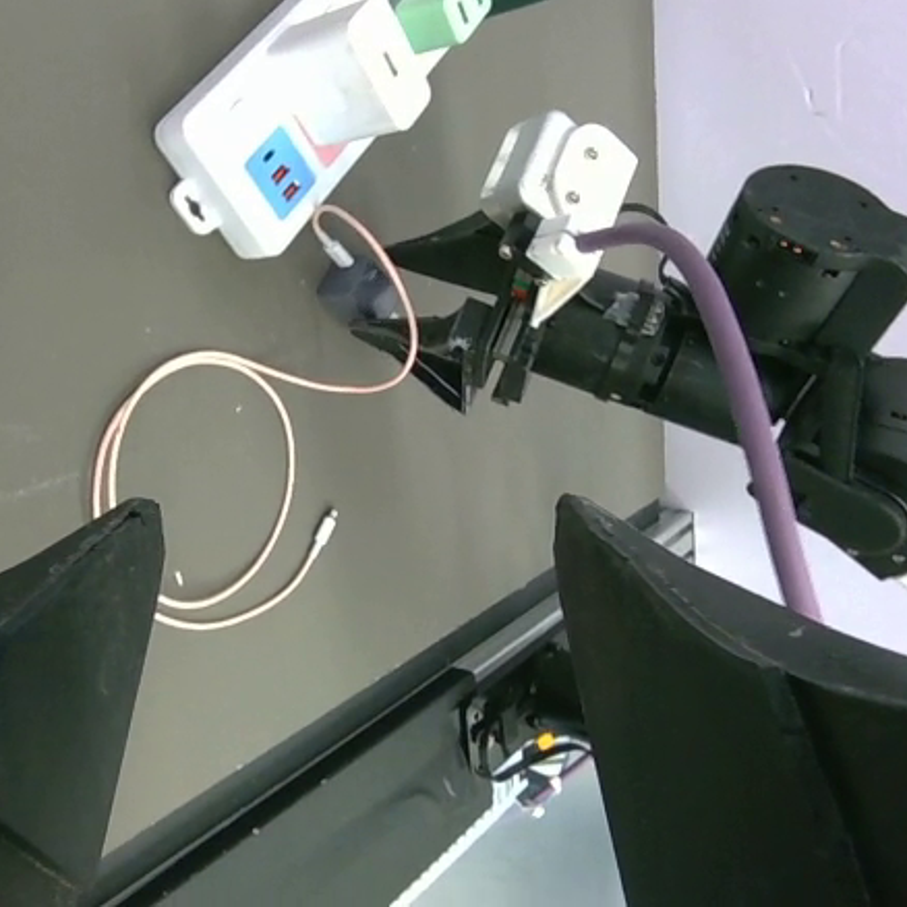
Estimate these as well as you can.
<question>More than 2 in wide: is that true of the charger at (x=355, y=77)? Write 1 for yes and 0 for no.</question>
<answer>1</answer>
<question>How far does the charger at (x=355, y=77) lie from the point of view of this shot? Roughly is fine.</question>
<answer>The depth is 14 in.</answer>
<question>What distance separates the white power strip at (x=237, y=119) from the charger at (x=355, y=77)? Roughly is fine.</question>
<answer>It's about 2 in.</answer>
